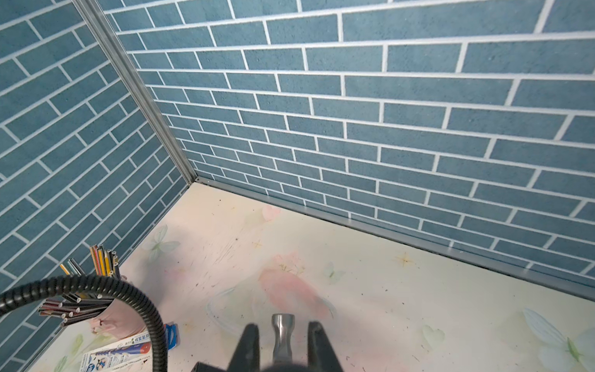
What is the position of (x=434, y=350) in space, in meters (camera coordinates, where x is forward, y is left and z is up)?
(0.453, -0.225, -0.254)

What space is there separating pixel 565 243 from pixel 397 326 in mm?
297

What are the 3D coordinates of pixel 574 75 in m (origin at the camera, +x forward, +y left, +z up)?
(0.314, -0.304, 0.115)

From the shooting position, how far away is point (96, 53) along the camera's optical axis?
58.3cm

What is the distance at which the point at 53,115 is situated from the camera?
52.6cm

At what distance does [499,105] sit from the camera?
0.363 metres

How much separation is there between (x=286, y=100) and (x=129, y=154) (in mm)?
496

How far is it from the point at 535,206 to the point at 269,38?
19.32 inches

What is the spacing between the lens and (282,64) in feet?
1.499

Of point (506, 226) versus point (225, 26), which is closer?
point (225, 26)

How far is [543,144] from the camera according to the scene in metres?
0.374

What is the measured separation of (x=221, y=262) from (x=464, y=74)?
1.874ft

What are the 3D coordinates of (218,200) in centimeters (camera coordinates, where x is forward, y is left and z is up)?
(76.4, 23.8, -4.0)

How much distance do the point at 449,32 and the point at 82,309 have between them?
0.663 m

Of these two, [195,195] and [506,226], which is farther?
[195,195]

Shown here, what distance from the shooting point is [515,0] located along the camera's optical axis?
291mm

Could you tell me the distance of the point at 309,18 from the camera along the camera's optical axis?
38.7cm

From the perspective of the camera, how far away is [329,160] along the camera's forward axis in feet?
1.852

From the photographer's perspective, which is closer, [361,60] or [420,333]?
[361,60]

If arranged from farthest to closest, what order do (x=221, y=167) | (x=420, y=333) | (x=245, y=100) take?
(x=221, y=167) → (x=245, y=100) → (x=420, y=333)

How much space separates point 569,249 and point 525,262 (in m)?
0.072

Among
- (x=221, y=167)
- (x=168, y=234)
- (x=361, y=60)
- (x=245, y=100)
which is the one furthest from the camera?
(x=221, y=167)

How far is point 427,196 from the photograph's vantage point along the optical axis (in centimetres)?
51.8
